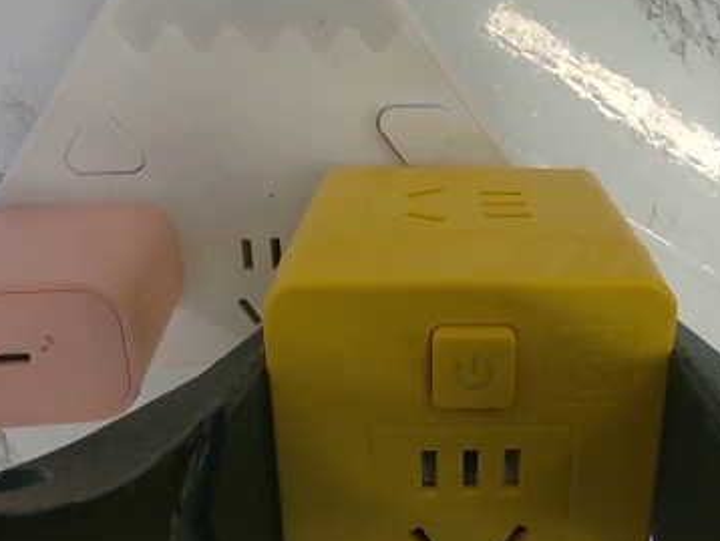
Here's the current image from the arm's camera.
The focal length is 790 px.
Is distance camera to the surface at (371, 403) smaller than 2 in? No.
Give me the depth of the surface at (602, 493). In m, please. About 0.12 m.
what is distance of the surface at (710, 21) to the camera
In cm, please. About 20 cm.
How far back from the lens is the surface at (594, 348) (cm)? About 11 cm.
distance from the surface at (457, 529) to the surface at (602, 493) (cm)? About 2 cm.
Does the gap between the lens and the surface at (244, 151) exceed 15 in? No.
